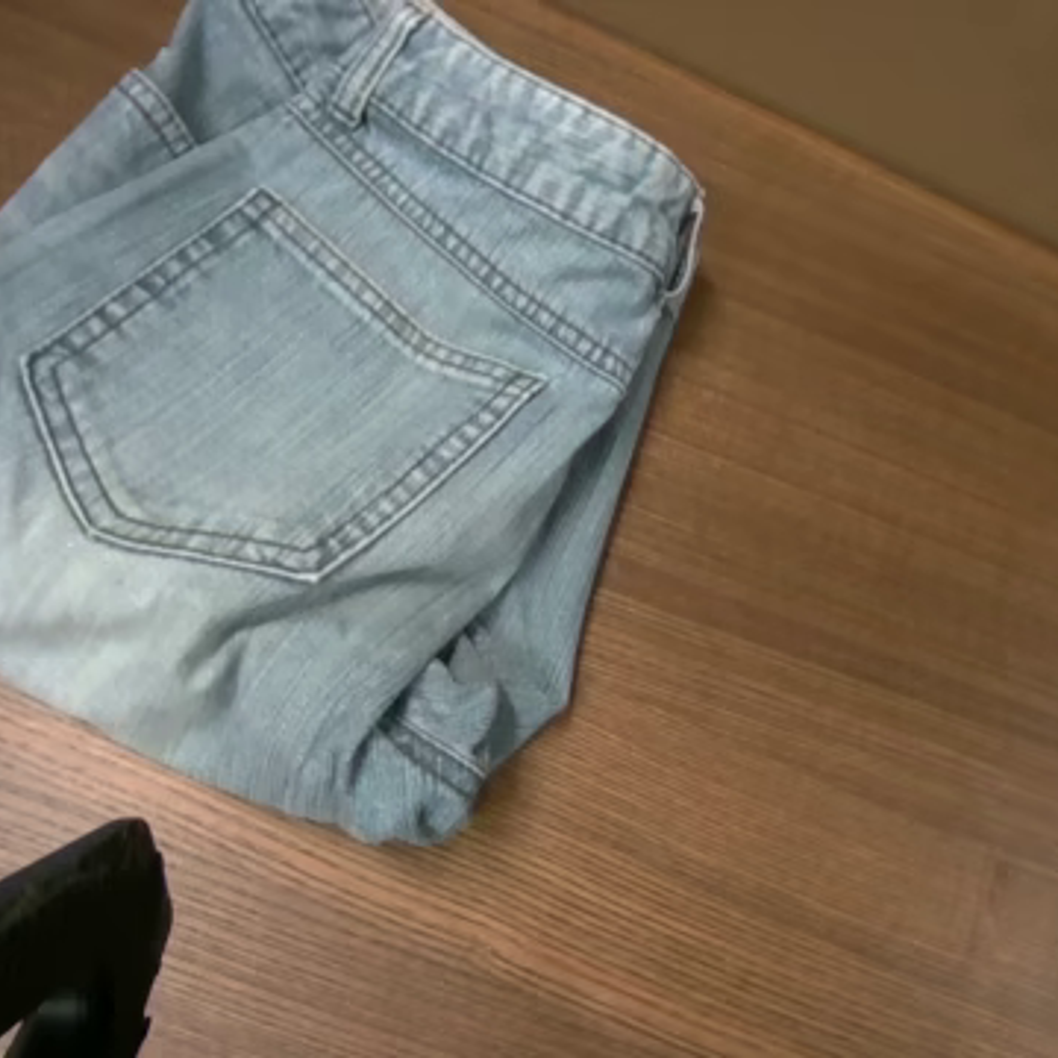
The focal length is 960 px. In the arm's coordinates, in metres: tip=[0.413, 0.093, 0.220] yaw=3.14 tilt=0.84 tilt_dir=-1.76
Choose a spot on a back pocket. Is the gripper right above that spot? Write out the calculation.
Back pocket: at (257, 409)
Going straight down, the gripper lands at: (480, 887)
Gap right in the picture ≈ -0.081 m
Gap up in the picture ≈ 0.143 m
Picture right, in the arm's axes = (cos(yaw), sin(yaw)) = (cos(3.14), sin(3.14)) = (-1.000, 0.002)
Picture up, in the arm's axes = (-sin(yaw), cos(yaw)) = (-0.002, -1.000)
Move = gap right × picture right + gap up × picture up = -0.081 × (-1.000, 0.002) + 0.143 × (-0.002, -1.000) = (0.081, -0.143) m
Target = tip + move = (0.413, 0.093) + (0.081, -0.143) = (0.494, -0.050) m
Length of the move = √(0.081² + (-0.143)²) = 0.164 m
Lined up (within 0.02 m)? 0.164 ≥ 0.02, so no
